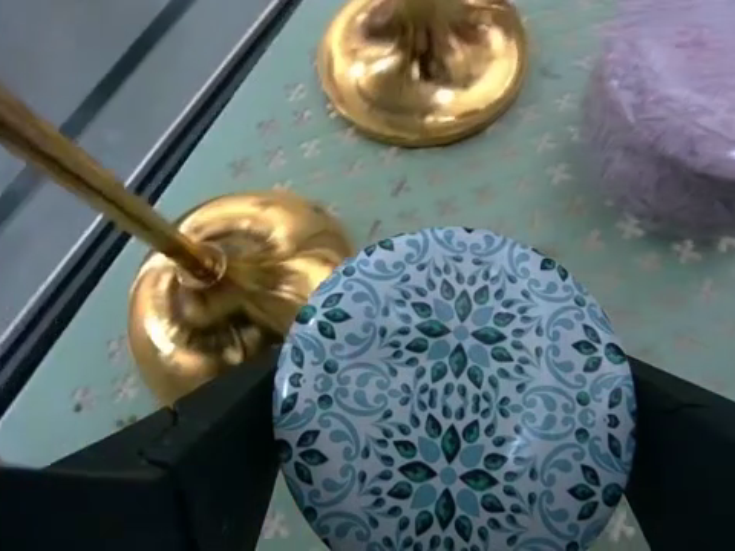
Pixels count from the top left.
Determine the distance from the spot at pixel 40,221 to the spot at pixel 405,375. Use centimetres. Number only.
159.2
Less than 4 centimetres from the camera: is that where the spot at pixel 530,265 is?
No
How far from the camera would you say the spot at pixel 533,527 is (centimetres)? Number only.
7.6
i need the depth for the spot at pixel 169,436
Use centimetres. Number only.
6.7
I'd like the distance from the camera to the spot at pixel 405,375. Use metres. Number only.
0.083
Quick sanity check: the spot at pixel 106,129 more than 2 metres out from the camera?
No
